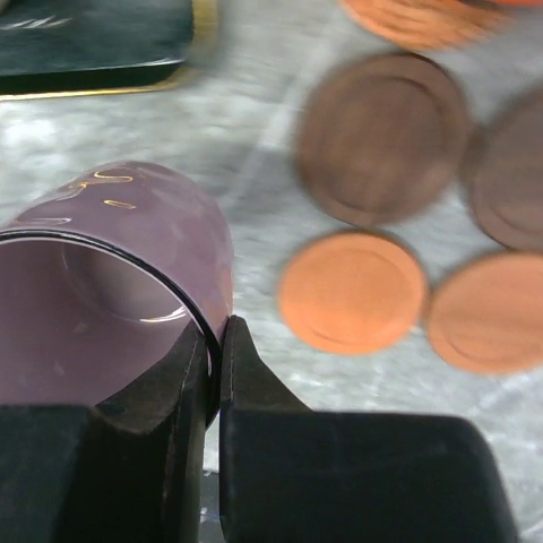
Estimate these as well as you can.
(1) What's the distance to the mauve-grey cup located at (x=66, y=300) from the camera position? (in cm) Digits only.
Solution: 18.5
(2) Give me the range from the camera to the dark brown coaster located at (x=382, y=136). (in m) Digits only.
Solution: 0.225
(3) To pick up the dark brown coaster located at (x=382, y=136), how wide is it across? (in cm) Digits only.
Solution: 8.7
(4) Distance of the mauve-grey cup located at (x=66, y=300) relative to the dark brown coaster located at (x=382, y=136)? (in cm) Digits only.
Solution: 17.1
